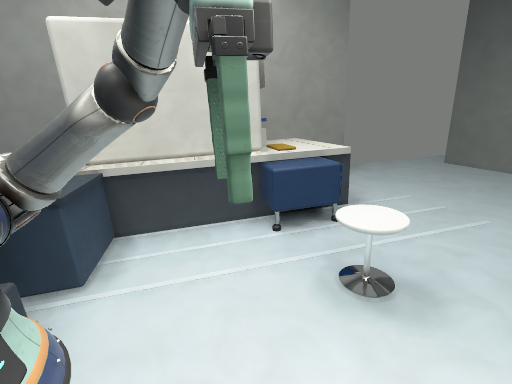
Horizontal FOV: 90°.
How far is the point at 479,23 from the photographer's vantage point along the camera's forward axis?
470.3 centimetres

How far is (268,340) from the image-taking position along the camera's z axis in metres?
1.419

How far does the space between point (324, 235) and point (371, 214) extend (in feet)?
3.020

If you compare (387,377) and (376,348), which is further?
(376,348)

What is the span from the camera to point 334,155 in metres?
3.217

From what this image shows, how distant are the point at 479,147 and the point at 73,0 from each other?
23.701ft

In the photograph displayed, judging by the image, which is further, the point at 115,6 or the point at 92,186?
the point at 115,6

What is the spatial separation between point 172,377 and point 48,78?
4337 millimetres

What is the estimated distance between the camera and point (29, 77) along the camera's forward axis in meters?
3.594

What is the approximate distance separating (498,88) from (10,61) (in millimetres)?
7766

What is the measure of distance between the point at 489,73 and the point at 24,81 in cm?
762.3

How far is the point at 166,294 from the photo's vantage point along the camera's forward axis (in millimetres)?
1842

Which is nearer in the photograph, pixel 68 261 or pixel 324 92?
pixel 68 261

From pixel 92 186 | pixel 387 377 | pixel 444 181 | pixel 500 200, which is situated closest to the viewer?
pixel 387 377

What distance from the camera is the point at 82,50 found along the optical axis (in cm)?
246.2

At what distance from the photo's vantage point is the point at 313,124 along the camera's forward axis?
15.872 feet

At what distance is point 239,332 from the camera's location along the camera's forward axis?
148.2cm

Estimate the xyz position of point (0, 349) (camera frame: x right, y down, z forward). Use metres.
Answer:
(-0.290, 0.179, 0.289)

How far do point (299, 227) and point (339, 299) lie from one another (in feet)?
3.829

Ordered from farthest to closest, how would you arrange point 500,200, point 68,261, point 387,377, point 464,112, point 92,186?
point 464,112, point 500,200, point 92,186, point 68,261, point 387,377

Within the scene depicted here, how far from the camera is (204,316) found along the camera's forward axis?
5.304ft

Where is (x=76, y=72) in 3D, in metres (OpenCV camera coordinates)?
(-1.760, -1.171, 2.495)

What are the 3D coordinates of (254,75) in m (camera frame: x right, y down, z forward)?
(-0.017, -1.335, 2.917)
